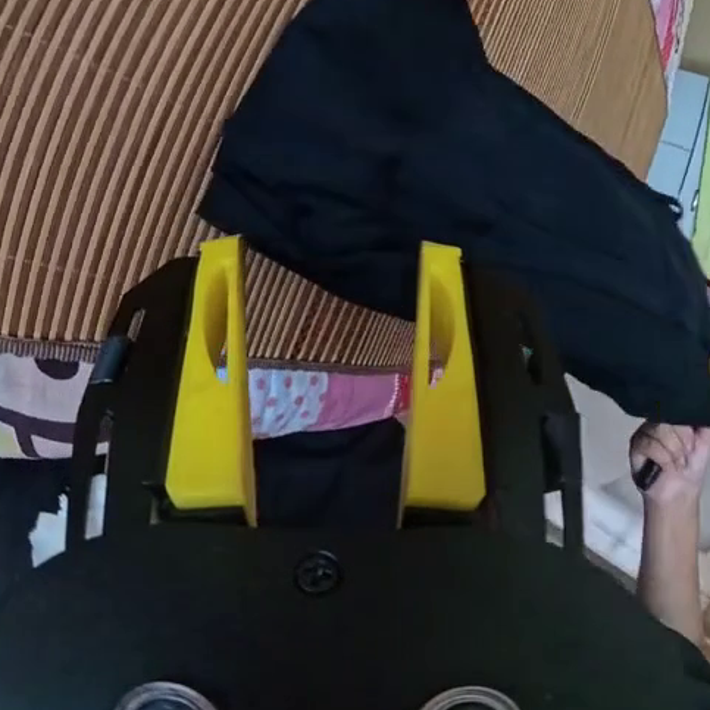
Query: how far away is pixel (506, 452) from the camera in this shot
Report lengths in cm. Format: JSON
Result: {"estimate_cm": 7.5}
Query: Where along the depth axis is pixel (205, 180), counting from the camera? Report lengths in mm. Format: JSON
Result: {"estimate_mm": 169}
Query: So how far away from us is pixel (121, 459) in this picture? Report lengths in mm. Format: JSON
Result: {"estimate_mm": 69}
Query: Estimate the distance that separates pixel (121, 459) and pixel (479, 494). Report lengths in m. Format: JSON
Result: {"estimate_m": 0.064}
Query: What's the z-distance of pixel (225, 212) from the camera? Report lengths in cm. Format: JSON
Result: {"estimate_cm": 17.8}
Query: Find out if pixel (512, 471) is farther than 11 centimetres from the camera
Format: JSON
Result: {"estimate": false}
